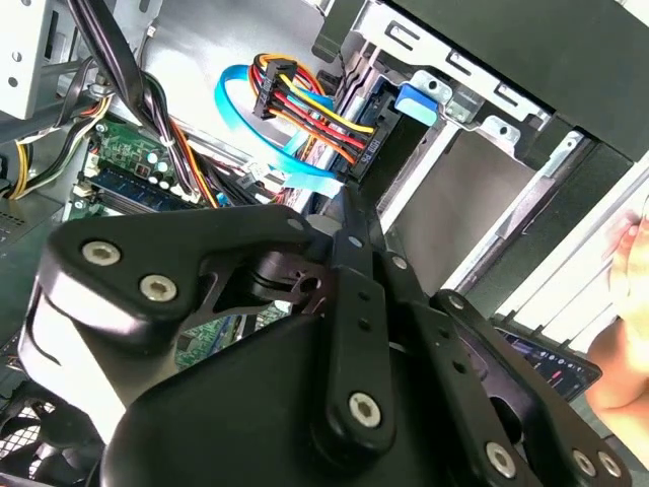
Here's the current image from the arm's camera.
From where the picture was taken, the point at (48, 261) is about 6.8 centimetres away.
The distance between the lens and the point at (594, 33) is 13.4 centimetres.
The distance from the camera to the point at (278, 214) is 11.2 centimetres.
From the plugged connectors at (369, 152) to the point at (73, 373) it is 13.5 centimetres.
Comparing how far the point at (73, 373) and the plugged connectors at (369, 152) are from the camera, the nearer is the point at (73, 373).
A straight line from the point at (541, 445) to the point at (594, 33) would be 13.2 centimetres long.
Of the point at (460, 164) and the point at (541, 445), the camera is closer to the point at (541, 445).
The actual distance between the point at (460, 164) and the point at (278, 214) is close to 20.0 centimetres.
